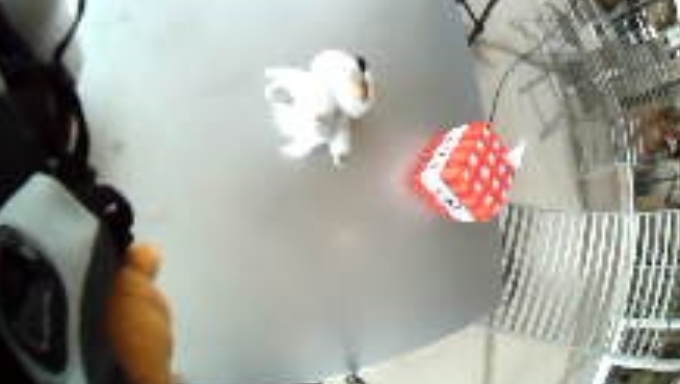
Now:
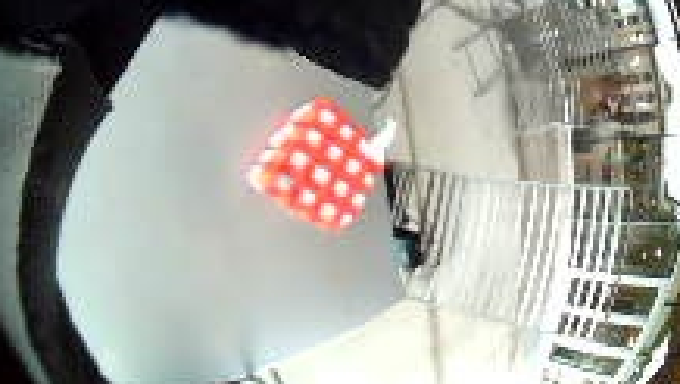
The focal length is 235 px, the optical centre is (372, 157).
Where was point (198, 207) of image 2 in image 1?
[359, 206]
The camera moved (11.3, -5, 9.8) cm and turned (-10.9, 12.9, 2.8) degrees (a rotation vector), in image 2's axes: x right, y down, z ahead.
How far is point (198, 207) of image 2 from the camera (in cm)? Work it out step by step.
In image 1: (359, 206)
Lens distortion: too large to triangulate
Depth ≈ 23.5 cm
